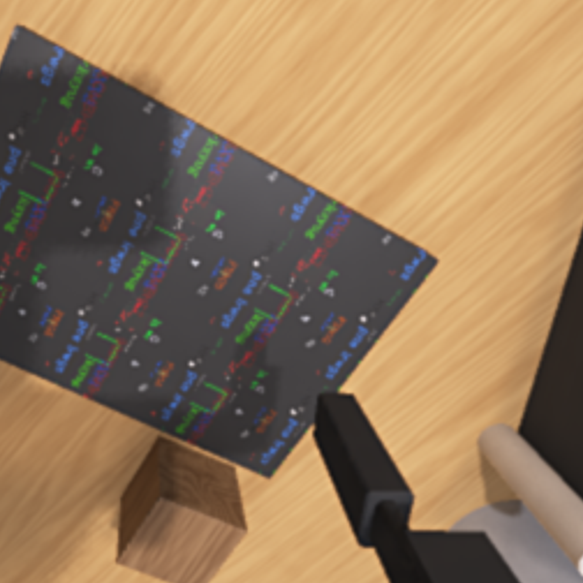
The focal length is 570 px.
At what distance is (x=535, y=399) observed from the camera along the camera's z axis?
0.315 meters

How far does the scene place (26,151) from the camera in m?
0.202

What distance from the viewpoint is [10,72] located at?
0.191 meters

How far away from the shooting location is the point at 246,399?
0.268 meters

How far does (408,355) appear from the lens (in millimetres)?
296

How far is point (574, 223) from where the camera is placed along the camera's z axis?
0.938 feet

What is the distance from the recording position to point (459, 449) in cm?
32.6

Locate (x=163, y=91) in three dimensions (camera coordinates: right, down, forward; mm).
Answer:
(-52, -81, 222)

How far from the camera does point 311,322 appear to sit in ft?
0.851

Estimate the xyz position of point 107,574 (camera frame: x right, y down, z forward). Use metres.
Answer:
(-0.108, 0.167, 0.315)
